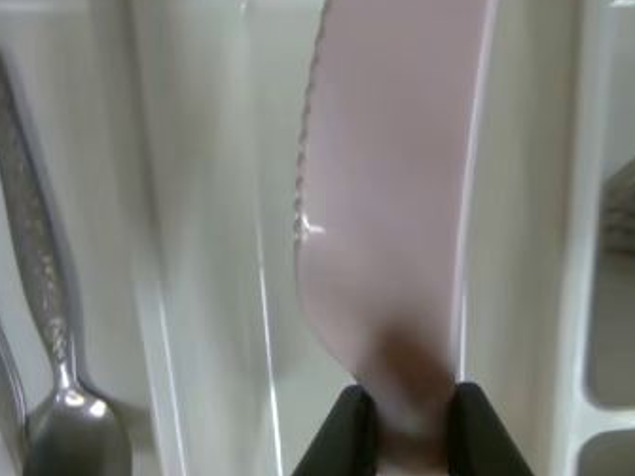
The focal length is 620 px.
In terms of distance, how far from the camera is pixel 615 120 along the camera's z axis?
148 millimetres

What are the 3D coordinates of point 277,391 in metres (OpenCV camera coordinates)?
(-0.010, 0.043, 0.182)

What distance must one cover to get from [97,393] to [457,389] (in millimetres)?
128

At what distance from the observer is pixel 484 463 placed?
0.221ft

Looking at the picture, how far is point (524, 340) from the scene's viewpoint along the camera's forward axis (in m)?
0.169

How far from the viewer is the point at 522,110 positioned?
14.9cm

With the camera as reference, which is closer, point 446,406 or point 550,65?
point 446,406

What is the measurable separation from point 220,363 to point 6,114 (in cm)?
8.3

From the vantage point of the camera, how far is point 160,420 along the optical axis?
187 mm

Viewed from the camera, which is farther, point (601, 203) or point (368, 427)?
point (601, 203)

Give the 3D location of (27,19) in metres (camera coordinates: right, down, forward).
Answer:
(-0.066, -0.051, 0.152)

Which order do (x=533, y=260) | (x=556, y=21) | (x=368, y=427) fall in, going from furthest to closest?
(x=533, y=260), (x=556, y=21), (x=368, y=427)

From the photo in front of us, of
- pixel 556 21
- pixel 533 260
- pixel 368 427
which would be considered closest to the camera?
pixel 368 427

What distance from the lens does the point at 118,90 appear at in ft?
0.512

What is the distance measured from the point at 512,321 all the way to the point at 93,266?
113 mm

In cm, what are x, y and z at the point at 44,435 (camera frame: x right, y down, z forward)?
(-7.4, 5.4, 18.8)

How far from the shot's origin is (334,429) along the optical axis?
0.259 feet

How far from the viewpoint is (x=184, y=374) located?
18.1 centimetres

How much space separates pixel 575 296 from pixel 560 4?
7.8 cm

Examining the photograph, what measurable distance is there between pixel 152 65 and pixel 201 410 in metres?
0.096

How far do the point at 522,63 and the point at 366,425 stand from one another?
10.3 centimetres

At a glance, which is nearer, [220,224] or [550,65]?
[550,65]

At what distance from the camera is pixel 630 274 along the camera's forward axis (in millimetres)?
160
